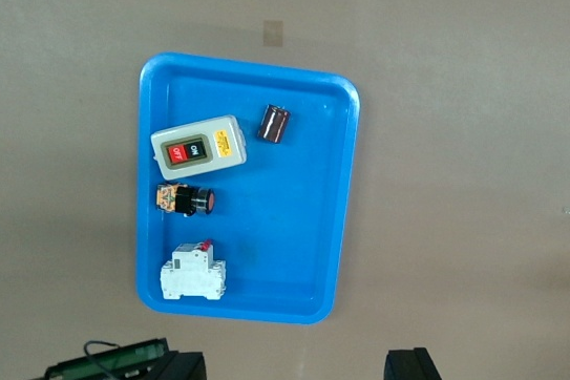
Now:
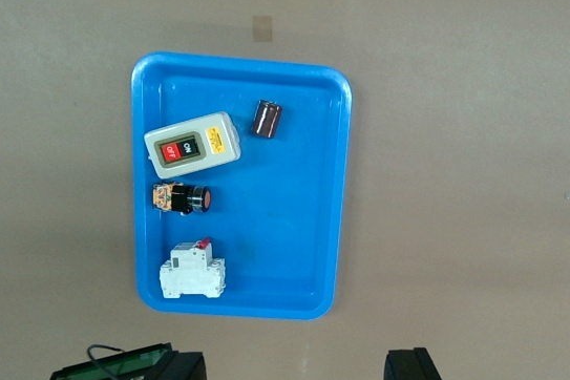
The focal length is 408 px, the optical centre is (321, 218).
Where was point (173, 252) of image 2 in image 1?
[175, 253]
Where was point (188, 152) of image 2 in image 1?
[195, 154]
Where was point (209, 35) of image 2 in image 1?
[219, 37]
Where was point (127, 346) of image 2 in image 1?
[123, 342]
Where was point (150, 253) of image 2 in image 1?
[151, 253]
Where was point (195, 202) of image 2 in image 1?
[199, 204]
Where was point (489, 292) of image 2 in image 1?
[486, 301]
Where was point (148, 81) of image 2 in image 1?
[156, 81]
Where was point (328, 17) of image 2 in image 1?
[338, 25]
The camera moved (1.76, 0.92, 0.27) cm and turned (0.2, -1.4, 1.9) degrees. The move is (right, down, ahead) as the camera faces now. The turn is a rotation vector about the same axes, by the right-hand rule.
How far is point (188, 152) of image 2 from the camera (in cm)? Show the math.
In image 1: (195, 154)
Lens distortion: small
Without the rotation = (195, 154) rotated by (-0.2, 1.4, -1.9) degrees = (204, 160)
Parallax in x = 204 - 188 = 16 px
Pixels from centre = 204 - 321 = -117 px
Depth = (focal length * move right - pixels from centre * move ahead) / parallax = (408 * 1.76 - (-117) * 0.27) / 16 = (718.08 - (-31.59)) / 16 = 749.67 / 16 = 46.9 cm
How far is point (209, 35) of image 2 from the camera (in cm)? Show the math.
In image 1: (219, 37)
Lens distortion: small
Without the rotation = (219, 37) rotated by (-0.2, 1.4, -1.9) degrees = (224, 43)
Parallax in x = 224 - 209 = 15 px
Pixels from centre = 224 - 321 = -97 px
Depth = (focal length * move right - pixels from centre * move ahead) / parallax = (408 * 1.76 - (-97) * 0.27) / 15 = (718.08 - (-26.19)) / 15 = 744.27 / 15 = 49.6 cm
